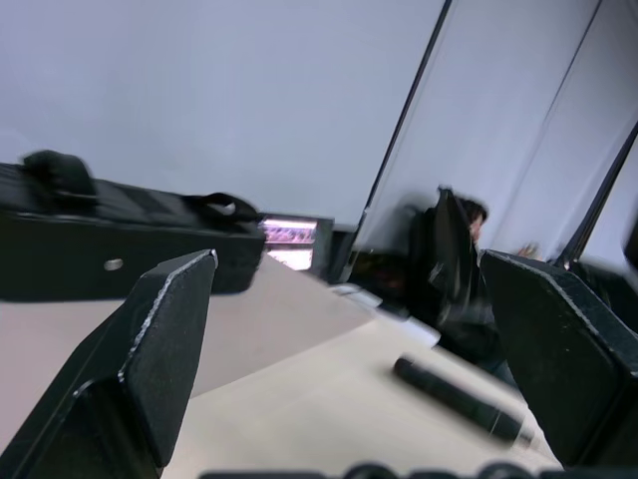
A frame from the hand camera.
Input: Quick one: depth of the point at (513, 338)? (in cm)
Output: around 8.5 centimeters
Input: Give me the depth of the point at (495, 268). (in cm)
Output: around 9.7 centimeters
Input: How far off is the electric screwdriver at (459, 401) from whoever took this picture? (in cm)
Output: around 49.9 centimeters
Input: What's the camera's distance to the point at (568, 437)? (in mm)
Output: around 69 millimeters
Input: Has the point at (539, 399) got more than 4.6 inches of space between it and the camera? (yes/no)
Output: no
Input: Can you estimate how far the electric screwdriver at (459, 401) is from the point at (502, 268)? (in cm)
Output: around 47.2 centimeters
